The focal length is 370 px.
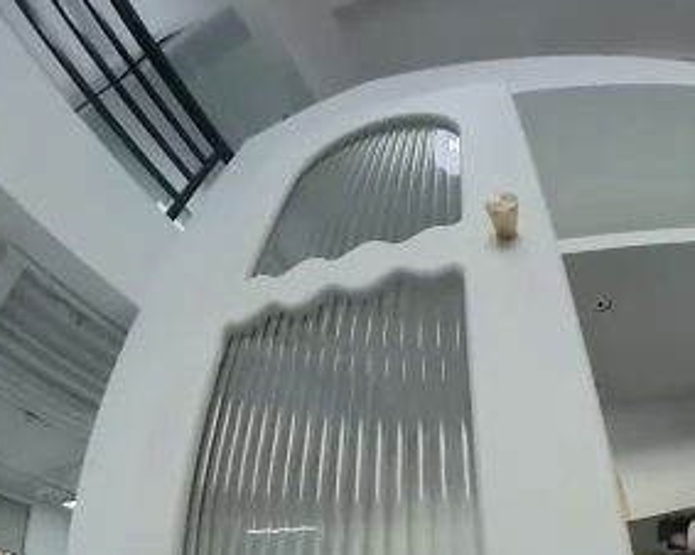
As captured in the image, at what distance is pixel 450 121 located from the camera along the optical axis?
39.4 cm

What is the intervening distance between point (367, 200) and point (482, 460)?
0.840 feet

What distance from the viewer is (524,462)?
12.4 cm

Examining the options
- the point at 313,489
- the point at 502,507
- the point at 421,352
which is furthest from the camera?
the point at 421,352

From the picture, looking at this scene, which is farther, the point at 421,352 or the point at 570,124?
the point at 570,124

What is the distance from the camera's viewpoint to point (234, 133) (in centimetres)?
284.0

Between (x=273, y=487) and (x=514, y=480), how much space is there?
0.130 metres

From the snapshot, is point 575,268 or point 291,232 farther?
point 291,232

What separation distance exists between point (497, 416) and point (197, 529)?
18.4cm

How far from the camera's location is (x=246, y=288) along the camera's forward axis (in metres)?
0.315

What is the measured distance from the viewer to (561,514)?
0.102m

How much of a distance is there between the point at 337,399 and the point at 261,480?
2.43 inches

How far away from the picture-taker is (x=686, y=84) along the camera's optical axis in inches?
13.85

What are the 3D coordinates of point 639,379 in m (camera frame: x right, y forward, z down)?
(0.284, 0.283, 0.086)

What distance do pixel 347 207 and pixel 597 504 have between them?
0.304 m

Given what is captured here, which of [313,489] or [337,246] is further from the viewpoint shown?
[337,246]

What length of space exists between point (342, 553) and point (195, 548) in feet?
0.328

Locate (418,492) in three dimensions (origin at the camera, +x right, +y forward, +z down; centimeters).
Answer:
(2.5, 14.5, 9.2)

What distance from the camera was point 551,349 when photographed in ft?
0.509

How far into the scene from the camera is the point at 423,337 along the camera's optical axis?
205mm

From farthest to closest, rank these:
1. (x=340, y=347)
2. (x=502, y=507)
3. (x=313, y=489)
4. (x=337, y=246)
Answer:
(x=337, y=246) → (x=340, y=347) → (x=313, y=489) → (x=502, y=507)

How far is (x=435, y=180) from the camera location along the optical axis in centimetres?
32.0

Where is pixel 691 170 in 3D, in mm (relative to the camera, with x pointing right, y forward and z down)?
(452, 401, -201)
